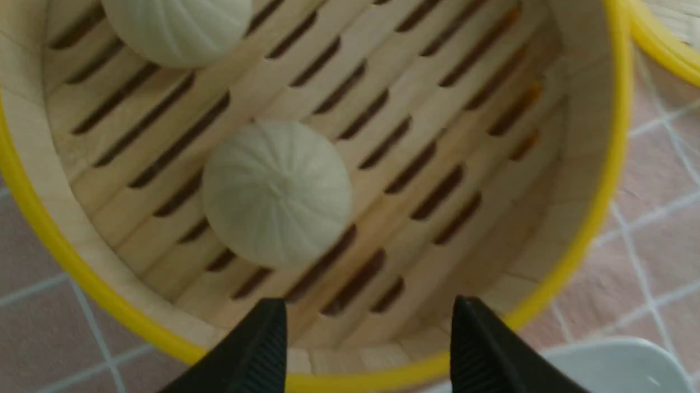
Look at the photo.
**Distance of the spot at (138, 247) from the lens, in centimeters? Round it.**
19 centimeters

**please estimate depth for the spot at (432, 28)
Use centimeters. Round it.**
21 centimeters

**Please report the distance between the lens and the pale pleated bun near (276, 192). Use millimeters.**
170 millimeters

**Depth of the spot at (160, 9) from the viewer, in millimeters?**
171 millimeters

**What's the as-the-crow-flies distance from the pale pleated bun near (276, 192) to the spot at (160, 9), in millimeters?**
72 millimeters

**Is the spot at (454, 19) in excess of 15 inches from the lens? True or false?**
False

